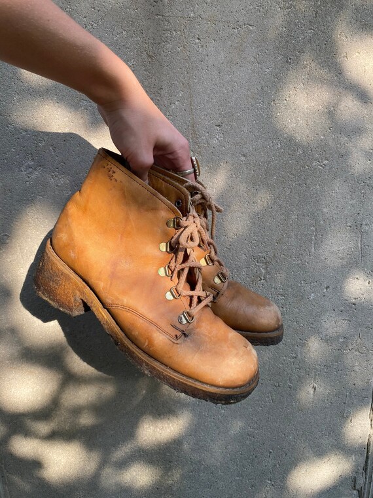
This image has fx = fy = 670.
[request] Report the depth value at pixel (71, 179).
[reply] 0.884m
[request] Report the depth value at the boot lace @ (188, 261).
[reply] 0.753m
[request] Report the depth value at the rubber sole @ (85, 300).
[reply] 0.771m
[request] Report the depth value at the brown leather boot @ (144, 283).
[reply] 0.750m
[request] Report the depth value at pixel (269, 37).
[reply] 0.906m
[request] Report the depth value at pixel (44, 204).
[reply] 0.884m
